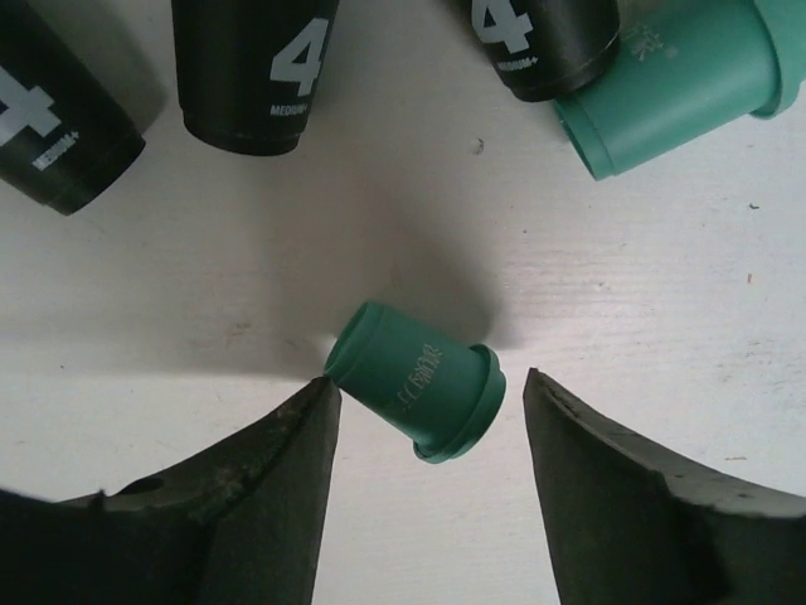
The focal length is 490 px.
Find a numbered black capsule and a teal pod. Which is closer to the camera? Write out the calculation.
Numbered black capsule: pixel (249, 56), depth ≈ 8.5 cm
Teal pod: pixel (435, 387), depth ≈ 12.4 cm
Compare the depths: 8.5 < 12.4
Closer to the camera: numbered black capsule
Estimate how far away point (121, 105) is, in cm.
11.0
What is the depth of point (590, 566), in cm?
8.9
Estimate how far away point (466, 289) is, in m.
0.145
